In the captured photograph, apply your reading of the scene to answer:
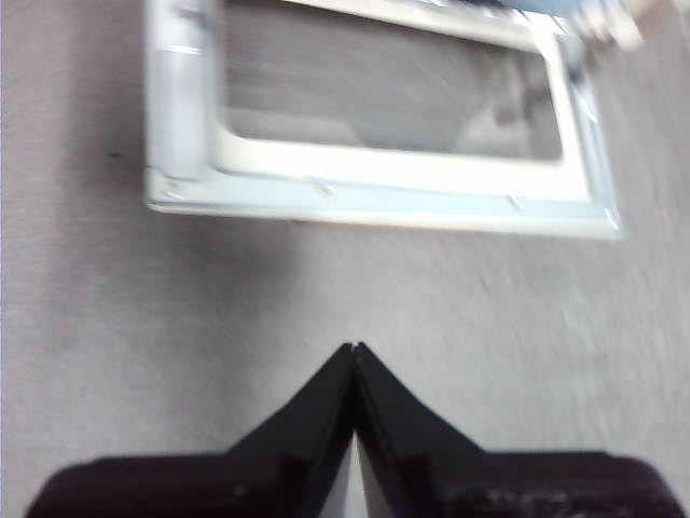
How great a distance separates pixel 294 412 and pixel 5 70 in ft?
0.896

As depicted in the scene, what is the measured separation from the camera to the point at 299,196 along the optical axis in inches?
9.90

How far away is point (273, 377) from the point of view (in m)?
0.271

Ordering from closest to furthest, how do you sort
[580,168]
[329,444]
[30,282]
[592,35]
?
[329,444] → [30,282] → [580,168] → [592,35]

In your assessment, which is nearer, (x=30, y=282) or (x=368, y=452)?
(x=368, y=452)

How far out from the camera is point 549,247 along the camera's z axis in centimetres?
36.2

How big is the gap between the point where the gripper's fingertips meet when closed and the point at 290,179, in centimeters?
15.1

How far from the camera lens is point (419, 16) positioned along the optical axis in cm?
33.6

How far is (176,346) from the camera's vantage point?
10.13 inches

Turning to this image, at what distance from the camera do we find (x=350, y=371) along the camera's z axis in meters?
0.111

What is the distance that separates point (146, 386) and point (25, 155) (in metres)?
0.134

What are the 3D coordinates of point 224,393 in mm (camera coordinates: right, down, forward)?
(-68, 71, 261)

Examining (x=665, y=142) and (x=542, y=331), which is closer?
(x=542, y=331)

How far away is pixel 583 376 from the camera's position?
34.7 cm

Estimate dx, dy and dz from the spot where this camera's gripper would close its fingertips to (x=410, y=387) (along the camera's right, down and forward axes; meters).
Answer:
(0.034, 0.049, 0.176)

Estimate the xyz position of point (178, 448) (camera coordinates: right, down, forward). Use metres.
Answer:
(-0.088, 0.095, 0.247)

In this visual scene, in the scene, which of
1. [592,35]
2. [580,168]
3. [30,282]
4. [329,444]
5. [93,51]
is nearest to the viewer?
[329,444]

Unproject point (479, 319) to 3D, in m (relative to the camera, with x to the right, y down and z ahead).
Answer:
(0.084, 0.040, 0.327)

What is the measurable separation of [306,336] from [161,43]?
16.9cm

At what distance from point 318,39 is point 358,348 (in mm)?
267

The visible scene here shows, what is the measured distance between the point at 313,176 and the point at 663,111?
36.5cm

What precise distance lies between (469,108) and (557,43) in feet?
0.302

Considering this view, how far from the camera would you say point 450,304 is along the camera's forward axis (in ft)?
1.056

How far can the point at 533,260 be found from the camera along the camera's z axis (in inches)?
13.96

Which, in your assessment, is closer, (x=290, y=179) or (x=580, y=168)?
(x=290, y=179)

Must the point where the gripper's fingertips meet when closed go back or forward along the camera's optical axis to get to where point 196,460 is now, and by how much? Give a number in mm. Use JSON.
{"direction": "back", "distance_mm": 66}

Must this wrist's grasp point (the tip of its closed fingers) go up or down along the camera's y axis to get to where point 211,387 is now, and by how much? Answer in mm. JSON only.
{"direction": "down", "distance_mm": 38}
